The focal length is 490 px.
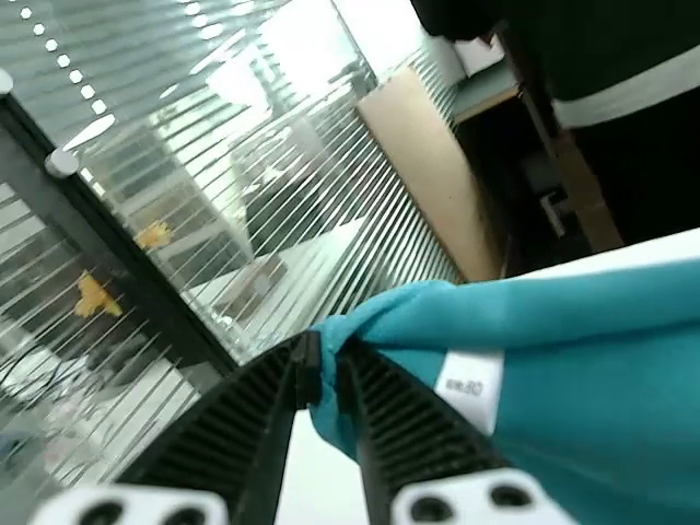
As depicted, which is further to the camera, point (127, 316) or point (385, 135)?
point (385, 135)

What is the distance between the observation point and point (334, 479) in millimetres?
518

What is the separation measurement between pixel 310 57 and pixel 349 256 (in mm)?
523

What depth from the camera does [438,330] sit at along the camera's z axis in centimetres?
13.1

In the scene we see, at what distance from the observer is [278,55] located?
114.4 centimetres

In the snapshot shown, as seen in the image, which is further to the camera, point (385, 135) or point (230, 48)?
point (385, 135)

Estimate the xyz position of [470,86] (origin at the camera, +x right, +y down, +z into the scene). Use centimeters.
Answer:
(52.9, -76.6, 216.6)

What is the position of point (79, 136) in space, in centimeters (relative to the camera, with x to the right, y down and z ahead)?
(-36.8, -17.2, 67.6)

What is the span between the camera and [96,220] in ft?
2.03

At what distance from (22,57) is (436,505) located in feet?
2.55

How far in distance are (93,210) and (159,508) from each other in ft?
2.05

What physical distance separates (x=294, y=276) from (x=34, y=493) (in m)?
0.55

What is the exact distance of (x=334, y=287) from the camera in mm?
1068

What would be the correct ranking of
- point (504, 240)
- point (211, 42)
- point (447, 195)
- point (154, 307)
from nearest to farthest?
point (154, 307) < point (211, 42) < point (447, 195) < point (504, 240)

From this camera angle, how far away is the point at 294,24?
1.23 meters

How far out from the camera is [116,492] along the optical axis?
7.1 centimetres

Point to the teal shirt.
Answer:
[591,360]

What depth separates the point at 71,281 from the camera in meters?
0.62
